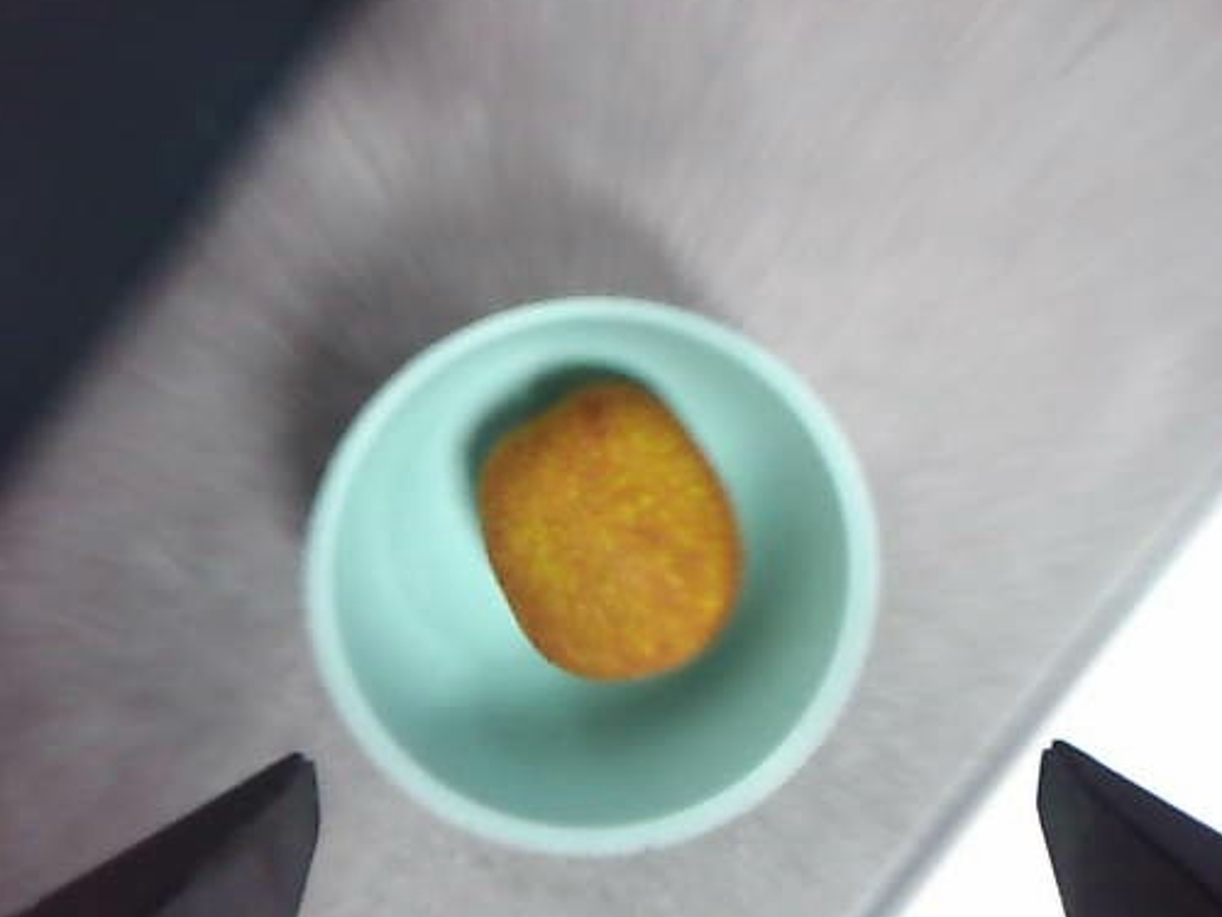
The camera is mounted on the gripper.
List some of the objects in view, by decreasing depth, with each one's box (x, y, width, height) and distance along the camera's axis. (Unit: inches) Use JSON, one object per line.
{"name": "mint green bowl", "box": [306, 298, 574, 555], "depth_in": 10.5}
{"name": "orange round object", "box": [479, 379, 264, 301], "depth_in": 9.9}

